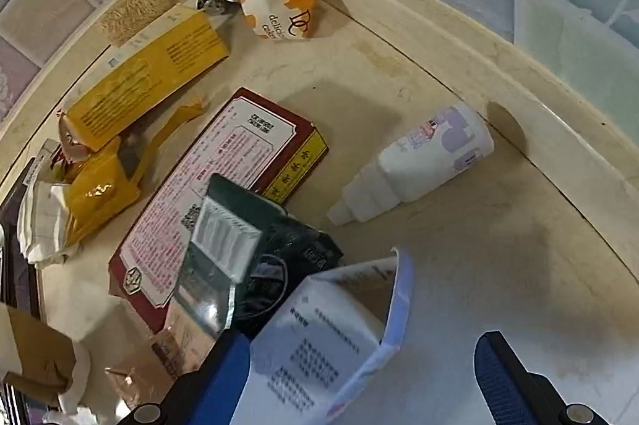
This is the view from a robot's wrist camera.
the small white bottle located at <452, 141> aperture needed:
22 mm
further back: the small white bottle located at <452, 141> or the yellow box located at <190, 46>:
the yellow box
